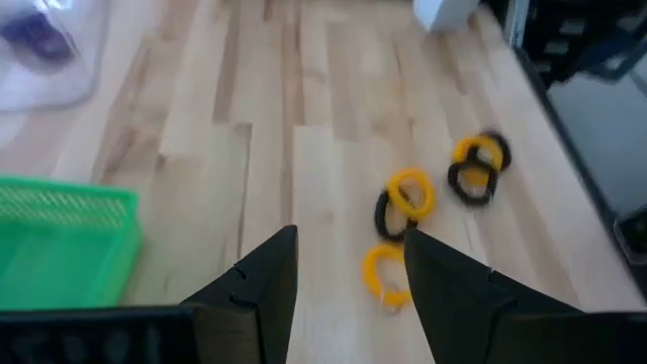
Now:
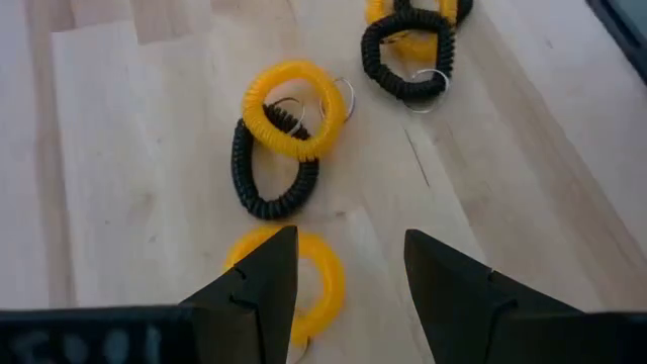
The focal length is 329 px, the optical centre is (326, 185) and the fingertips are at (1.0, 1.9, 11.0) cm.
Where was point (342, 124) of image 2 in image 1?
[433, 206]
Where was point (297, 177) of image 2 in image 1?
[407, 225]
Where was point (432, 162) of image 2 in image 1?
[475, 238]
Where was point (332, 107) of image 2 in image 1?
[431, 197]
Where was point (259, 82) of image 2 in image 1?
[396, 174]
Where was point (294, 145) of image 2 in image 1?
[410, 209]
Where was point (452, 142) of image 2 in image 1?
[488, 232]
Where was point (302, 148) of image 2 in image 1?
[412, 212]
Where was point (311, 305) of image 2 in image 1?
[404, 288]
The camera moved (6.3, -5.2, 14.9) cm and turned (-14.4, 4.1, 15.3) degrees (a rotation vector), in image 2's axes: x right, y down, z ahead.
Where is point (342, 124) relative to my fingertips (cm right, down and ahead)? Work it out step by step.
In image 1: (433, 206)
Lens distortion: small
Without the rotation = (433, 206) rotated by (14.4, -4.1, -15.3) degrees = (401, 98)
Shift in x = 401 - 342 = 59 px
Pixels from centre = 401 - 326 = 75 px
Depth = (focal length * move right - pixels from centre * move ahead) / shift = (329 * 6.3 - 75 * 14.9) / 59 = (2072.7 - 1117.5) / 59 = 955.2 / 59 = 16.2 cm
Right of the camera = (x - centre x) * depth / focal length = (342 - 326) * 16.2 / 329 = 0.8 cm
Down from the camera = (y - centre y) * depth / focal length = (124 - 185) * 16.2 / 329 = -3.0 cm
Offset = (right, down, depth) - fingertips = (0.8, -3.0, 16.2) - (1.0, 1.9, 11.0) = (-0.2, -4.9, 5.2) cm
Between the fingers? no
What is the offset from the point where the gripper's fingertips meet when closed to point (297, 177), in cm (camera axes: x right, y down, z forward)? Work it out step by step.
In image 1: (407, 225)
Lens distortion: small
Without the rotation = (407, 225) rotated by (14.4, -4.1, -15.3) degrees = (380, 123)
Shift in x = 380 - 297 = 83 px
Pixels from centre = 380 - 326 = 54 px
Depth = (focal length * move right - pixels from centre * move ahead) / shift = (329 * 6.3 - 54 * 14.9) / 83 = (2072.7 - 804.6) / 83 = 1268.1 / 83 = 15.3 cm
Right of the camera = (x - centre x) * depth / focal length = (297 - 326) * 15.3 / 329 = -1.3 cm
Down from the camera = (y - centre y) * depth / focal length = (177 - 185) * 15.3 / 329 = -0.4 cm
Offset = (right, down, depth) - fingertips = (-1.3, -0.4, 15.3) - (1.0, 1.9, 11.0) = (-2.3, -2.3, 4.3) cm
Between the fingers? no
